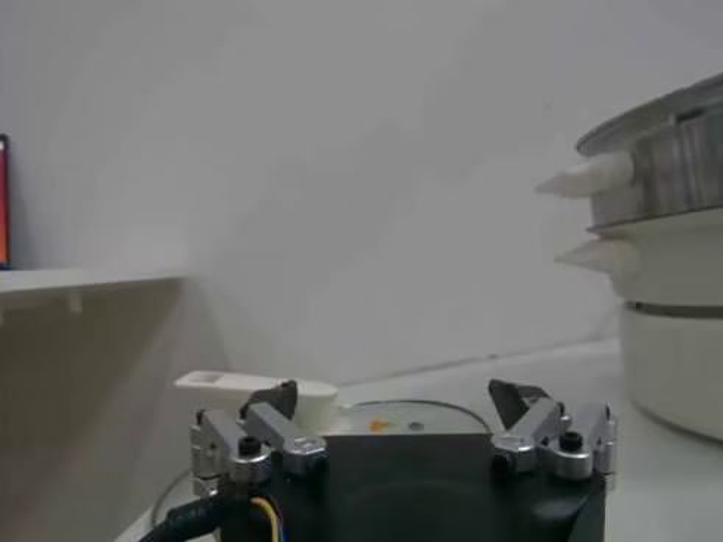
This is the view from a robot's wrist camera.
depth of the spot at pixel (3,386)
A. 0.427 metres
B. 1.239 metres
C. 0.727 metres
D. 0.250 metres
C
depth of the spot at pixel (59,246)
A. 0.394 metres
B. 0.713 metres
B
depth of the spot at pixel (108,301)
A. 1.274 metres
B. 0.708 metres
B
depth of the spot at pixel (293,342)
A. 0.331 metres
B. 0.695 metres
B
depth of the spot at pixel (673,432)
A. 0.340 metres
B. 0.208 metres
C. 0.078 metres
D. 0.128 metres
A
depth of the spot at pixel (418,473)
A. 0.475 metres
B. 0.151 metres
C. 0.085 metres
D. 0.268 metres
B
